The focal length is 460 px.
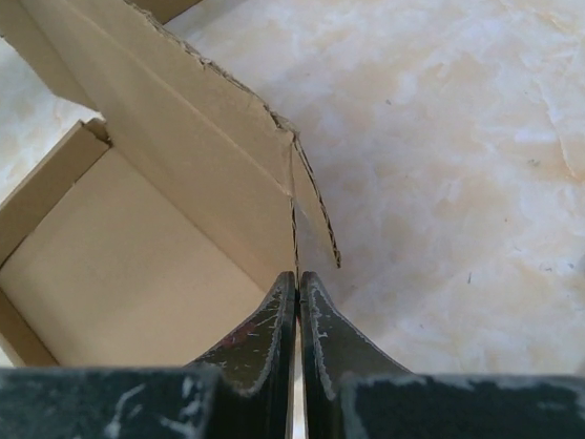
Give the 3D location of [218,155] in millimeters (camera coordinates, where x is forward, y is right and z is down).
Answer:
(153, -24, -21)

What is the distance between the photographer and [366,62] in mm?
322

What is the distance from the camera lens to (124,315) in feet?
0.987

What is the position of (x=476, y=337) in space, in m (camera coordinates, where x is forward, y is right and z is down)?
(0.251, 0.104, 0.067)

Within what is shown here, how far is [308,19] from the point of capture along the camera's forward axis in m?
0.346

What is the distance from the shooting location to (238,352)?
8.2 cm

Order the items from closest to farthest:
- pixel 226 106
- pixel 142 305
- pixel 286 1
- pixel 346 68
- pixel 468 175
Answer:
pixel 226 106, pixel 468 175, pixel 142 305, pixel 346 68, pixel 286 1

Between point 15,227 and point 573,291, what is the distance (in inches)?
14.30

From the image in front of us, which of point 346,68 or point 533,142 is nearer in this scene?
point 533,142

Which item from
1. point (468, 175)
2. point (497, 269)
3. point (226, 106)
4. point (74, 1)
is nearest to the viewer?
point (226, 106)

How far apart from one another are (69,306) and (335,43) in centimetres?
26.3

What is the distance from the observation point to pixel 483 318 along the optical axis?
0.830ft

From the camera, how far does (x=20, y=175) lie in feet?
1.196

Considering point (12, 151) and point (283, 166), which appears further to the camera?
point (12, 151)

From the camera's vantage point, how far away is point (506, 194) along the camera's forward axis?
0.887 ft

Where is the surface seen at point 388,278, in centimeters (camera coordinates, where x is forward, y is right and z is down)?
(27.3, 5.8, 3.6)

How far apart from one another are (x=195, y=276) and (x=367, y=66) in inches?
7.38

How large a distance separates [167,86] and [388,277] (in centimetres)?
17.7

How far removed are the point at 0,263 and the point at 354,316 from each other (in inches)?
10.12

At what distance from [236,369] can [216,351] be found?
0.46 inches

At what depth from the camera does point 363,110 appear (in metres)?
0.311

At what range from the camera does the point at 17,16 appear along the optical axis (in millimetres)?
207
